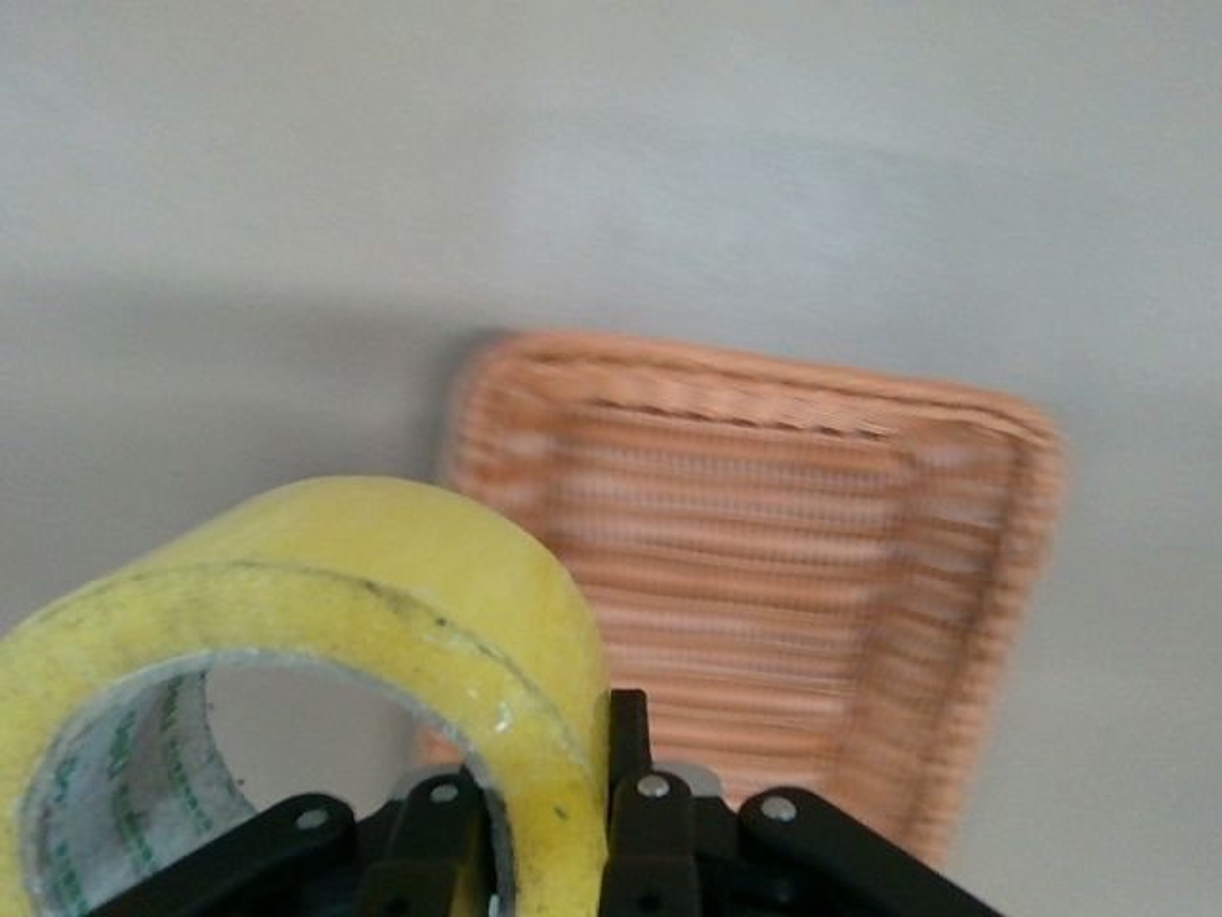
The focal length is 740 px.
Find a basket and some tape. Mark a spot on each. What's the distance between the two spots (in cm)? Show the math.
Basket: at (802, 572), depth ~ 35.1 cm
Tape: at (327, 660), depth ~ 10.6 cm
Offset across the image ~ 13.2 cm
Depth offset = 35.1 - 10.6 = 24.5 cm
Total distance = sqrt(offset across the image**2 + depth offset**2) = sqrt(13.2**2 + 24.5**2) = 27.8 cm
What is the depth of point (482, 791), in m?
0.117
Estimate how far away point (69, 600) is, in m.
0.106
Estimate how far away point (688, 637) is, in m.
0.355
